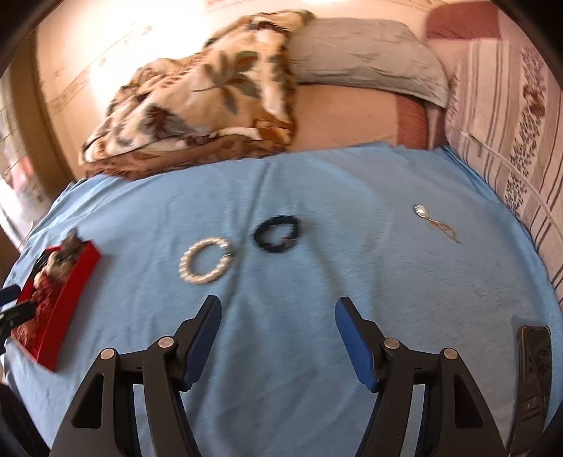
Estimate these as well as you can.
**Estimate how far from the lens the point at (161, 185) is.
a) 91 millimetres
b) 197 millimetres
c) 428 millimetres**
c)

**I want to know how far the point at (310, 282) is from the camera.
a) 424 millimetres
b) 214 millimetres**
b)

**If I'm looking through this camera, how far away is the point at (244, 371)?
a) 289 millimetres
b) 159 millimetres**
b)

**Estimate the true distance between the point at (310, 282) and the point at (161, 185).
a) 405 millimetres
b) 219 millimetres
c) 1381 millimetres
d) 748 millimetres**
a)

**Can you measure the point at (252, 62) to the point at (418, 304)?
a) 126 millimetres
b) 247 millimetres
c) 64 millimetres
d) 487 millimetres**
d)

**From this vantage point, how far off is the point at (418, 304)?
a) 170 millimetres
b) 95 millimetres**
a)

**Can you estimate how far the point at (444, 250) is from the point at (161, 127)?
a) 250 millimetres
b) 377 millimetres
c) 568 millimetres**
c)

